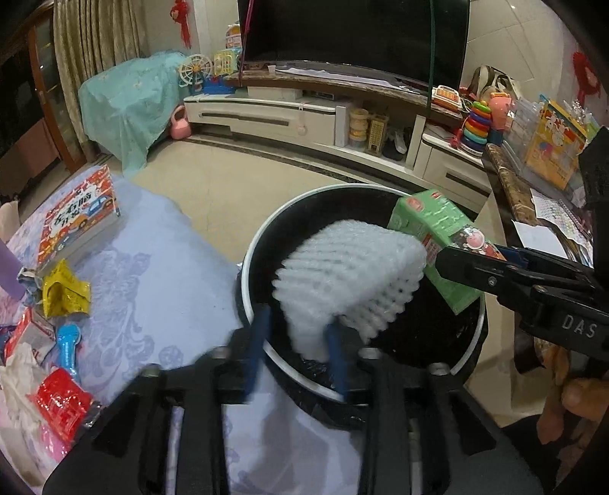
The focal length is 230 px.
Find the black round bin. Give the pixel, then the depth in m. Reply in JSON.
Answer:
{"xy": [267, 236], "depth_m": 0.199}

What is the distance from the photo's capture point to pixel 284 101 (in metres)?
0.999

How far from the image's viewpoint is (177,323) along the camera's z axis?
162mm

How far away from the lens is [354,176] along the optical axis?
1069 millimetres

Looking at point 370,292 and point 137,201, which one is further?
point 137,201

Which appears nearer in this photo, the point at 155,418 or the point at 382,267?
the point at 155,418

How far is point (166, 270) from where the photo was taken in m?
0.196

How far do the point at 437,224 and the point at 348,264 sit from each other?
68mm

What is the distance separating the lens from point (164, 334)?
156 mm

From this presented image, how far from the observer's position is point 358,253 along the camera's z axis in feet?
0.401

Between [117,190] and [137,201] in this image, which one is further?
[117,190]

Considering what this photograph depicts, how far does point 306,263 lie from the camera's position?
13.8 centimetres

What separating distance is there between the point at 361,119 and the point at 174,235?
1.001 meters

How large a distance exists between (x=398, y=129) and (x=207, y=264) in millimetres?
1202

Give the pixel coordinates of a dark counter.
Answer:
[510, 182]

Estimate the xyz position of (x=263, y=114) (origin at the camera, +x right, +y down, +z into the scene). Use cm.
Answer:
(-16.0, -72.3, 109.5)

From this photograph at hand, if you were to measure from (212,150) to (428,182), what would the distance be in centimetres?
123.9

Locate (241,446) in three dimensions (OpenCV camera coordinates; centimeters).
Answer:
(-3.4, 12.6, 10.9)

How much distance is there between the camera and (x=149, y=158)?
136.8 cm
